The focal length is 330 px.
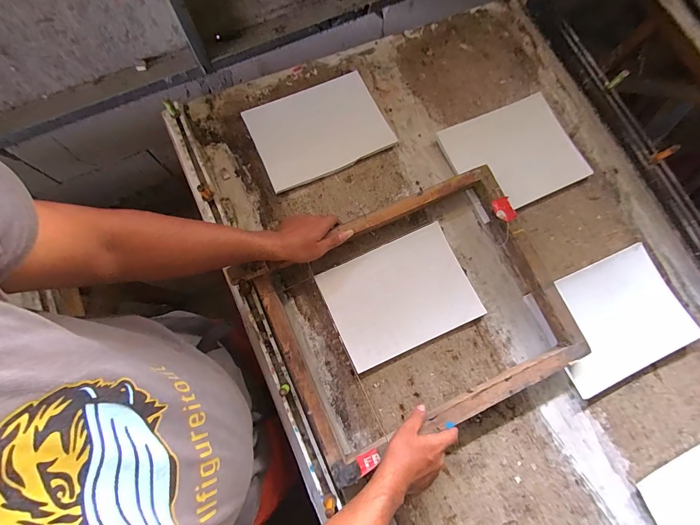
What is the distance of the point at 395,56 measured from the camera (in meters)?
0.741

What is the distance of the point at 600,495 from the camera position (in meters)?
0.584

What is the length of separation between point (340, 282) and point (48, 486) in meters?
0.473

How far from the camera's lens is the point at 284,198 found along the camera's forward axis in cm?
66.8

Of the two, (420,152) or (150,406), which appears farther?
(420,152)

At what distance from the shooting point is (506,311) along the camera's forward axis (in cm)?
64.9

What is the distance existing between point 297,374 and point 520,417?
414 mm

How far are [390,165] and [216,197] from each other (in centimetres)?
35.7

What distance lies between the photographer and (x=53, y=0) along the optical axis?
2.238 feet

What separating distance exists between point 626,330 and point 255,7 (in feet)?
3.840

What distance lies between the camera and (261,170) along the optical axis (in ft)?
2.205

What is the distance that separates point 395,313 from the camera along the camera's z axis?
63.8cm

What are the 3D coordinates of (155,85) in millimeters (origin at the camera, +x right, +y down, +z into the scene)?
(-529, -482, 907)

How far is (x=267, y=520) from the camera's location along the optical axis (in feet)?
2.039

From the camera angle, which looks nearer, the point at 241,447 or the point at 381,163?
the point at 241,447

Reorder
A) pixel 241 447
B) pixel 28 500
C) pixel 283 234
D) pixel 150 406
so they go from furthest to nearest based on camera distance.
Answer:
pixel 283 234 → pixel 241 447 → pixel 150 406 → pixel 28 500

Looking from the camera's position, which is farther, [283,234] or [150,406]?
[283,234]

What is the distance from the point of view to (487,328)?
639 millimetres

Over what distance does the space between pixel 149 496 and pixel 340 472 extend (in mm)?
329

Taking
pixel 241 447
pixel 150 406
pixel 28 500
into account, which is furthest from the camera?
pixel 241 447

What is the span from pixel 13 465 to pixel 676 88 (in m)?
1.832

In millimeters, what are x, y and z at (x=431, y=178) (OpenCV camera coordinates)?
(170, -176, 698)

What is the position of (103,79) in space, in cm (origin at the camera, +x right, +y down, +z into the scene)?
(-64.9, -48.3, 87.7)
